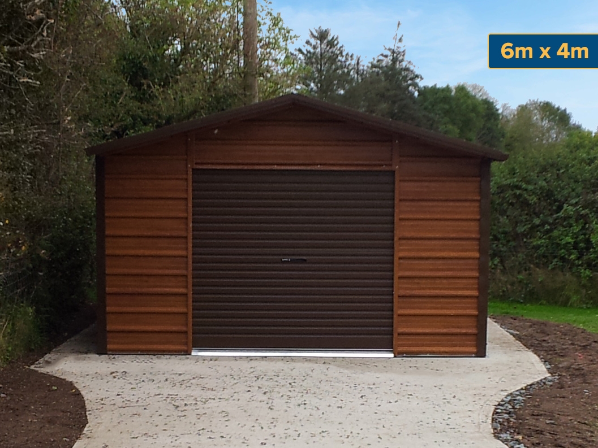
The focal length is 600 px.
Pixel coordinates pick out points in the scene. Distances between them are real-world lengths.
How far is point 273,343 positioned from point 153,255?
1780 mm

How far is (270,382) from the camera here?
5973 mm

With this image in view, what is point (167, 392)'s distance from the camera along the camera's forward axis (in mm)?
5633

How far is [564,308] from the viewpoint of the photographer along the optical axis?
11.3m

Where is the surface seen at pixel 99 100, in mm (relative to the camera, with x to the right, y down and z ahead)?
(-4271, -2645, 12971)

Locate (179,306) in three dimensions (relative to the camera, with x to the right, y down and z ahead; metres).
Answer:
(-1.43, 0.98, 7.20)

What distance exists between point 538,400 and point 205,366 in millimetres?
3409

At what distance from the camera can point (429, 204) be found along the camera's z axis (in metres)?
7.15

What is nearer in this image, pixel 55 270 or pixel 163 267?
pixel 163 267

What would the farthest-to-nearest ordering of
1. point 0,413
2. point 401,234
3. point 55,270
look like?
point 55,270, point 401,234, point 0,413

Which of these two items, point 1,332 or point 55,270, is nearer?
point 1,332

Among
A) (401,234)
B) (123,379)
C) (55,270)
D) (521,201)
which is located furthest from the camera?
(521,201)

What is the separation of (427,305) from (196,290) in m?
2.76

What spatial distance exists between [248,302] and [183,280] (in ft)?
2.71

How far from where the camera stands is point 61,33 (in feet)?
31.8

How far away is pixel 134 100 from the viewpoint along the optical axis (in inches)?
573

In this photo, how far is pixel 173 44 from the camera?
16.0 metres

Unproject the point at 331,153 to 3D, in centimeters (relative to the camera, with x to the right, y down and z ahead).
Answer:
(38, -84, 716)

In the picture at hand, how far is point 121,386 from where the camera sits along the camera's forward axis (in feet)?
19.1

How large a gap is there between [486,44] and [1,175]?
6.18 meters

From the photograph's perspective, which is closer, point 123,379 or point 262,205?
point 123,379

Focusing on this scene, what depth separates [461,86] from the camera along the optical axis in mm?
41745

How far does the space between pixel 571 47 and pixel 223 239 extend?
17.0ft
